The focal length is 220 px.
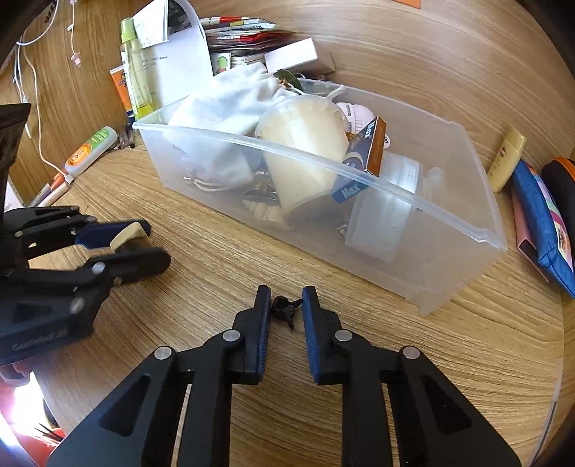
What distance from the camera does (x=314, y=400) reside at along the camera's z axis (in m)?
0.09

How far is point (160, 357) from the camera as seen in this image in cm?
6.1

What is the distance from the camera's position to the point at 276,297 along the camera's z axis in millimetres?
126

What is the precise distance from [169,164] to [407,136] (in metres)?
0.22

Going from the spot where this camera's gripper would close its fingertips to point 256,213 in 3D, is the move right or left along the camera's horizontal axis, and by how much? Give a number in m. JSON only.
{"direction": "left", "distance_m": 0.019}

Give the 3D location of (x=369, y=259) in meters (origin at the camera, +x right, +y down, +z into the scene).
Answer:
(0.047, 0.012, 0.116)

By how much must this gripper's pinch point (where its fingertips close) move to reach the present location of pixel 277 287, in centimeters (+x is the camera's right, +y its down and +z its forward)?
(-0.5, -0.6, 0.4)

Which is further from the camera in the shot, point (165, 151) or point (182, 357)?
point (165, 151)

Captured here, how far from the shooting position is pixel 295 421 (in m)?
0.09

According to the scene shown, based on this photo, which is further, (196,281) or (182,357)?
(196,281)

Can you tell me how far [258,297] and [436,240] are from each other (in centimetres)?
8.6

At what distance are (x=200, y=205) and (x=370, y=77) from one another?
0.933 feet

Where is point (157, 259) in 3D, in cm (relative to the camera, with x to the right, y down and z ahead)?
(-8.0, 1.3, 12.4)

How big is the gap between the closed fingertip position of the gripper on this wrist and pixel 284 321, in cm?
1.4

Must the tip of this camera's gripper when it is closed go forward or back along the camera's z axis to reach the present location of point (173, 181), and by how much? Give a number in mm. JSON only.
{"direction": "forward", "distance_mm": 47}

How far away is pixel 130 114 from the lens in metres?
0.30

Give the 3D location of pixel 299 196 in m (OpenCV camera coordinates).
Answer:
(0.008, -0.021, 0.109)

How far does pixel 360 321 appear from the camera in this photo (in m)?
0.12

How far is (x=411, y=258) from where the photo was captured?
0.315 ft

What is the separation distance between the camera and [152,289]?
12.9cm

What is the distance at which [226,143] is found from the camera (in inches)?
4.08

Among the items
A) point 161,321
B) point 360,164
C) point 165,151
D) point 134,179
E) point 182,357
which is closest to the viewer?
point 182,357

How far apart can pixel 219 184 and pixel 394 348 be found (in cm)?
15.1

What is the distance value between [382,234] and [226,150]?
3.51 inches

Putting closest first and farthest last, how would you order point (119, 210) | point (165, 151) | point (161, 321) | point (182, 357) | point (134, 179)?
point (182, 357)
point (161, 321)
point (165, 151)
point (119, 210)
point (134, 179)

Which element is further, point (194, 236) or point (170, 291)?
point (194, 236)

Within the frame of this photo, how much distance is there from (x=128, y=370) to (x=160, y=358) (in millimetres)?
73
